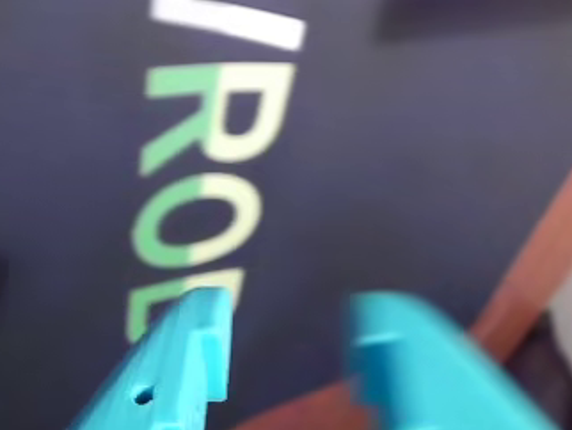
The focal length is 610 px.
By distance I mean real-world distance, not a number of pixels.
Checking: how far is the spot at <52, 201> from the spot at <50, 219>?
Answer: 0.5 cm.
Checking: how far is the spot at <249, 45> from the spot at <196, 84>?
Answer: 1.6 cm.
How far into the scene is the spot at <249, 45>, counting from the camera?
A) 21.7 cm B) 14.1 cm
Answer: B
how about the spot at <50, 219>, is it farther than 6.8 cm from the camera
A) Yes B) No
Answer: A
Give me the range from the camera to the spot at <52, 201>.
A) 5.9 cm B) 8.9 cm C) 13.3 cm
Answer: C
the spot at <109, 162> further than 7.9 cm from cam
A) Yes B) No
Answer: A
